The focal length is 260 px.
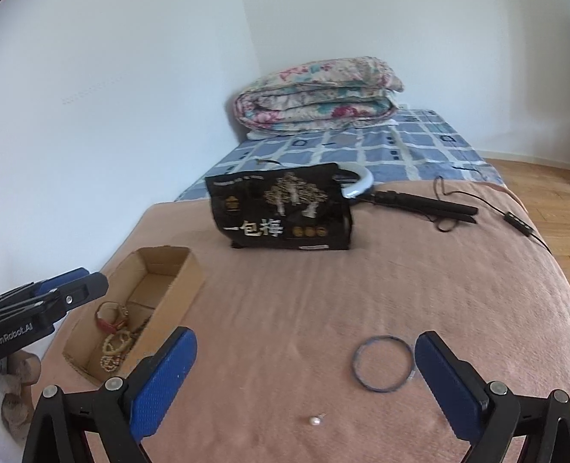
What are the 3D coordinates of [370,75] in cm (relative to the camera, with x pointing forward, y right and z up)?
(89.1, 32.8, 63.8)

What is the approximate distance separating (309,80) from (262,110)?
263 millimetres

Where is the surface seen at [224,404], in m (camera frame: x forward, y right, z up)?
(0.248, -0.072, -0.194)

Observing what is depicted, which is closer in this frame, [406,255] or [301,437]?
[301,437]

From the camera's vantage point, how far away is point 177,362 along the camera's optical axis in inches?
3.41

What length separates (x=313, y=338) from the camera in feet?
0.984

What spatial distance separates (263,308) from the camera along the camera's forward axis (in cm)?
36.0

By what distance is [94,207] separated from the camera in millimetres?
559

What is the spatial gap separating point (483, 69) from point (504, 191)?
124.0 centimetres

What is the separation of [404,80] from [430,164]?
38.25 inches

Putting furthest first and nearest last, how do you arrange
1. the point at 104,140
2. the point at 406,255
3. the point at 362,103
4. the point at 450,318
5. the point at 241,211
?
the point at 362,103 > the point at 104,140 > the point at 241,211 > the point at 406,255 > the point at 450,318

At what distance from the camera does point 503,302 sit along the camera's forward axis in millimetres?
253

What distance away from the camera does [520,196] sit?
945mm

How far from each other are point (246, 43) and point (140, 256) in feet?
4.611

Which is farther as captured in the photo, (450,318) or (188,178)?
(188,178)

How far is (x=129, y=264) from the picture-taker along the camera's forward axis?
45.0 cm

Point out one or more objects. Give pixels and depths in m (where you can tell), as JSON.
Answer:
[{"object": "thin dark bangle", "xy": [382, 363]}, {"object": "black printed bag", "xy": [282, 211], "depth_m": 0.424}, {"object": "red watch", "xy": [109, 319]}, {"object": "cardboard box", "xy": [181, 284], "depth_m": 0.368}, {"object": "small pearl earring", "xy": [313, 420], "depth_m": 0.211}]

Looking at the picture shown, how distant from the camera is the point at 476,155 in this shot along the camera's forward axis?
0.663 meters
